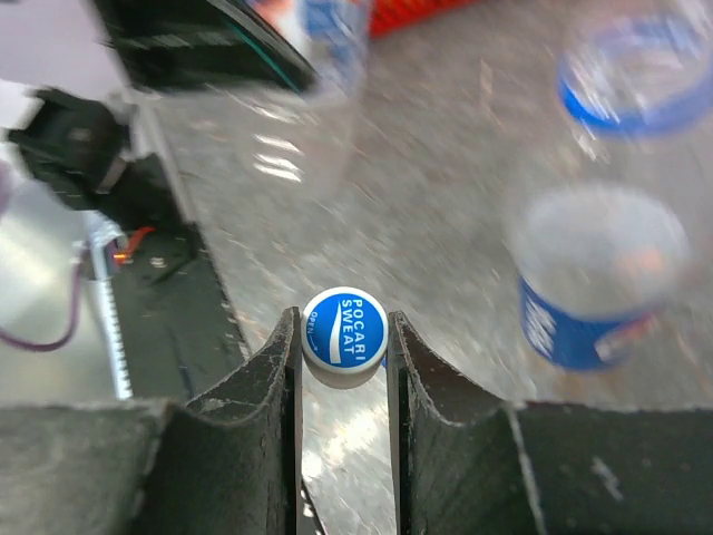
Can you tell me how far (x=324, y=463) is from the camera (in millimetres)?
304

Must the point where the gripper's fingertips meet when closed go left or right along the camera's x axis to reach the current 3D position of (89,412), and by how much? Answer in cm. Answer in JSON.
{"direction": "left", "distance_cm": 1.9}

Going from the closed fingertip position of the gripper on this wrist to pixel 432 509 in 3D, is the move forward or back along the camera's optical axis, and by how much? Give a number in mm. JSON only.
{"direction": "back", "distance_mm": 80}

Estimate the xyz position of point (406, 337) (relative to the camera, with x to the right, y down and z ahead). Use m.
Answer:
(0.014, 0.018, 0.116)

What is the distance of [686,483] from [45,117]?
0.463 meters

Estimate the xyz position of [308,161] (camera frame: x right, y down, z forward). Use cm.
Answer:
(-4.8, -11.1, 45.0)

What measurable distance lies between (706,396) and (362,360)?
23.2 centimetres

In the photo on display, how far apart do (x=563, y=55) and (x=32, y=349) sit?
23.98 inches

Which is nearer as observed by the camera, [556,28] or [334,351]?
[334,351]

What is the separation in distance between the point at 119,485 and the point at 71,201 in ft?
1.496

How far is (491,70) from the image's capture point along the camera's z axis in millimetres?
418

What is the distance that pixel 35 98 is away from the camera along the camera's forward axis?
0.367 meters

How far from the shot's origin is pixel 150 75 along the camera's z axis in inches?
7.79

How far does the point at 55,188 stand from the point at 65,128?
0.187ft

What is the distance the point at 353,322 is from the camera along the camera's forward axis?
0.447ft

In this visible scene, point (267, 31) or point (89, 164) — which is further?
point (89, 164)

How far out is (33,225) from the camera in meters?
0.575

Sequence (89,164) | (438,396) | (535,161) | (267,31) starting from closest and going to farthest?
(438,396) < (267,31) < (535,161) < (89,164)

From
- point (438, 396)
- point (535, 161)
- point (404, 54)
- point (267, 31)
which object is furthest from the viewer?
point (404, 54)

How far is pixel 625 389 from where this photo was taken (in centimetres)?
26.0

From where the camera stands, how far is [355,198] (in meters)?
0.404

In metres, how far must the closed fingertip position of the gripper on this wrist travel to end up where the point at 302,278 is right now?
0.239

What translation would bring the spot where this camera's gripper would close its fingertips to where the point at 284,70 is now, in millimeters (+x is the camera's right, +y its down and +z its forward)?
(-28, -104, 40)

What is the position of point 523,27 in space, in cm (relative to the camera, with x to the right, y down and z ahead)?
(16.7, -24.0, 42.9)

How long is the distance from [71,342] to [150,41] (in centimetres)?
37.4

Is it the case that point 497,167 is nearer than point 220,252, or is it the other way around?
point 497,167

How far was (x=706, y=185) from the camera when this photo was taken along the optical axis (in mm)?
298
